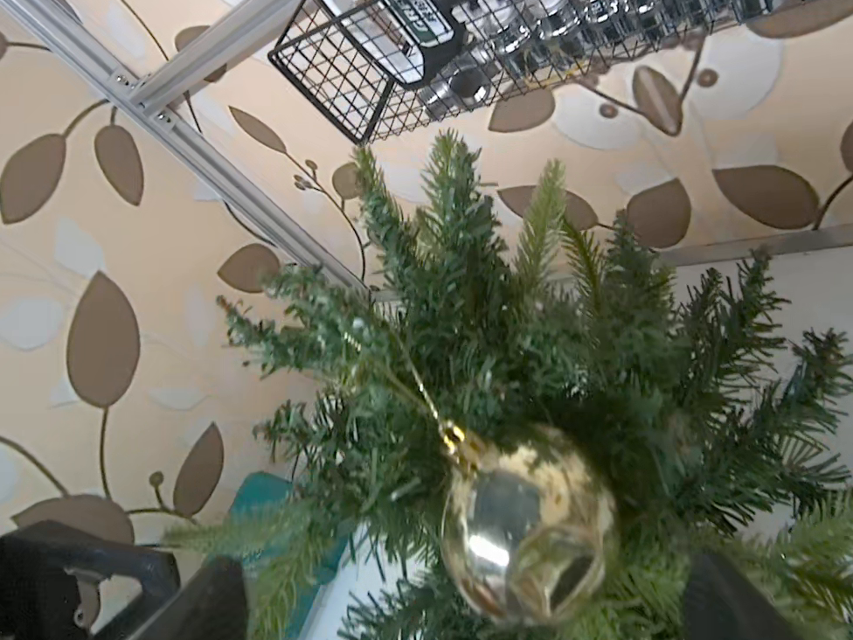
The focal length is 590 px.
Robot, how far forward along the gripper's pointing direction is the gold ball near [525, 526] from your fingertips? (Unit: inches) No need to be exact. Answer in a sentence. Ignoring sideways offset, the gold ball near [525, 526] is ahead of the fingertips along the gripper's pointing direction by 2 in.
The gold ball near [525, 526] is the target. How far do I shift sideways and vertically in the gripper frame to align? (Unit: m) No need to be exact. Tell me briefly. You'd move 0.02 m right and 0.05 m down.
